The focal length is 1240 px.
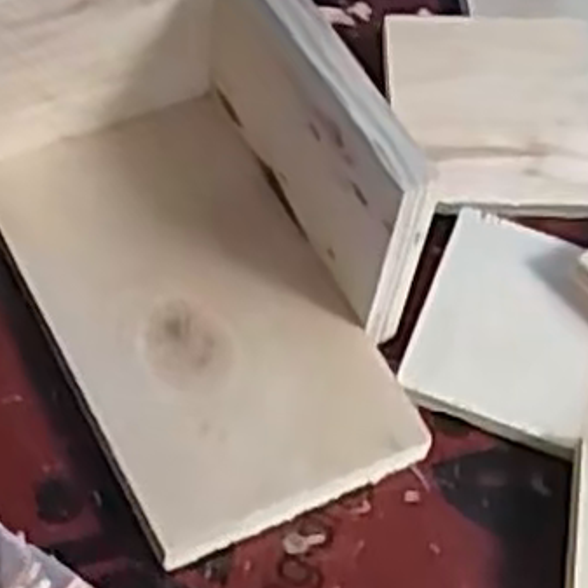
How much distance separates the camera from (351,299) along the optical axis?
0.45 meters

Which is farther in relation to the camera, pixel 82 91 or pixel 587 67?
pixel 587 67

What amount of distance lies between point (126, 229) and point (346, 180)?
90 millimetres

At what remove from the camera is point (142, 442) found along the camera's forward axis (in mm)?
410

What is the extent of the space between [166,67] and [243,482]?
169 mm

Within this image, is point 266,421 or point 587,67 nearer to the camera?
point 266,421

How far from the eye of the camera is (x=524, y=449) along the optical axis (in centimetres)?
44.9

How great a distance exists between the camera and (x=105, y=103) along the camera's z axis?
47.6 centimetres

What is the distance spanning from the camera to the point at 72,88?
1.514ft

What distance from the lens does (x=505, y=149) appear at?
51.1cm

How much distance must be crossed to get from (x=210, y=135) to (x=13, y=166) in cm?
7.8

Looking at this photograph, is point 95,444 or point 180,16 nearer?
point 95,444

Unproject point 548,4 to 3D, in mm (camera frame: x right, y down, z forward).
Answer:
(109, -123, 545)

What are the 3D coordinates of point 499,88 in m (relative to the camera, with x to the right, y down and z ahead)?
(0.084, -0.084, 0.517)

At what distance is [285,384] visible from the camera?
43.3 centimetres

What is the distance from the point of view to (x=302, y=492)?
0.41 m

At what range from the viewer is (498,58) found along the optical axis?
0.52 meters

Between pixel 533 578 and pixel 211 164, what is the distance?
0.645 ft

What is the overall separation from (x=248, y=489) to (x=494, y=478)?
0.309ft

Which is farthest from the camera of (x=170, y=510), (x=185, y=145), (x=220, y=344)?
(x=185, y=145)

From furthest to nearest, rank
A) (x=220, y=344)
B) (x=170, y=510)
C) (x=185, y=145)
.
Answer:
1. (x=185, y=145)
2. (x=220, y=344)
3. (x=170, y=510)

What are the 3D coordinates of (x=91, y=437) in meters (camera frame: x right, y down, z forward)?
(-0.070, 0.049, 0.424)

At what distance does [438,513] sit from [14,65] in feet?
0.71
